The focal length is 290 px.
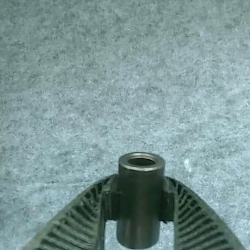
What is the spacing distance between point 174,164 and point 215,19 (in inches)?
4.82

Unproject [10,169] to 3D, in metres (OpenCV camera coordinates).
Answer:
(-0.084, 0.033, 0.222)

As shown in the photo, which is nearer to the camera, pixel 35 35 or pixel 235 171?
pixel 235 171

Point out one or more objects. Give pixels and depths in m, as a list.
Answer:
- sleeve (139, 170): 0.111 m

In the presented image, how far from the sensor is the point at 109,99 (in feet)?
0.733

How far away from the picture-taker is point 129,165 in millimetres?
114

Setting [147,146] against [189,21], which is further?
[189,21]

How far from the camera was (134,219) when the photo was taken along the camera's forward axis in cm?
11.6

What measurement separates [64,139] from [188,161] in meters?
0.094

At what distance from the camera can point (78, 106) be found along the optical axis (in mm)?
227

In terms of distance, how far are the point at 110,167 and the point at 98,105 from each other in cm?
4.9

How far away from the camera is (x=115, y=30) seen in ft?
0.789

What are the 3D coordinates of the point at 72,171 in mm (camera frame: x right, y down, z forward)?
(-38, 33, 213)

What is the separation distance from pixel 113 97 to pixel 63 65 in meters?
0.051

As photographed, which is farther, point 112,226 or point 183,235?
point 112,226

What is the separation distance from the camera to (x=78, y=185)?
0.209 meters

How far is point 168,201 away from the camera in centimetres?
11.3

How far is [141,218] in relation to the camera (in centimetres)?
11.5
